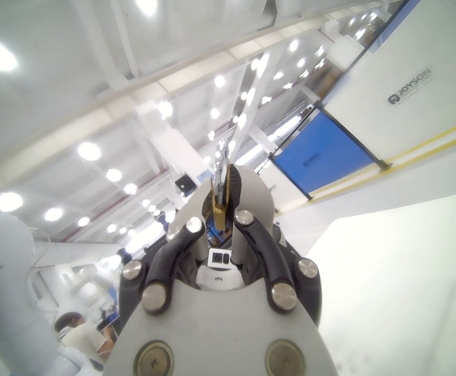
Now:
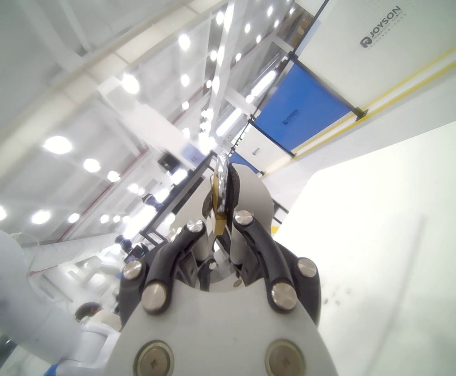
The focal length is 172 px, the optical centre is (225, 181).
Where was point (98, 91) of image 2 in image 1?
[136, 111]
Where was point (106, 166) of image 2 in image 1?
[126, 178]
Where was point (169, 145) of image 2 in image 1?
[189, 168]
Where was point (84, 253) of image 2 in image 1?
[83, 259]
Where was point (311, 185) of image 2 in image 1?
[331, 232]
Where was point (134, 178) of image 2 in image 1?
[149, 194]
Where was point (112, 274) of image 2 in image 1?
[104, 287]
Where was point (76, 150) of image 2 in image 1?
[103, 159]
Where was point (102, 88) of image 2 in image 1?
[140, 109]
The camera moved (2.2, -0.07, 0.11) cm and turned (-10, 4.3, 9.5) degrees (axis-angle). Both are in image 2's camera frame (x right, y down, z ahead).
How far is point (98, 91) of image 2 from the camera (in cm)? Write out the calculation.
Same point in image 1: (136, 111)
Lens distortion: too large to triangulate
Depth by eye ≈ 303.8 cm
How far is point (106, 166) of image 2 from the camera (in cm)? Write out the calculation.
Same point in image 1: (126, 178)
Lens distortion: small
Without the rotation = (126, 178) rotated by (10, -4.3, -9.5) degrees = (105, 165)
Shift in x = 105 − 106 = -1 px, too small to triangulate
Depth by eye ≈ 508.3 cm
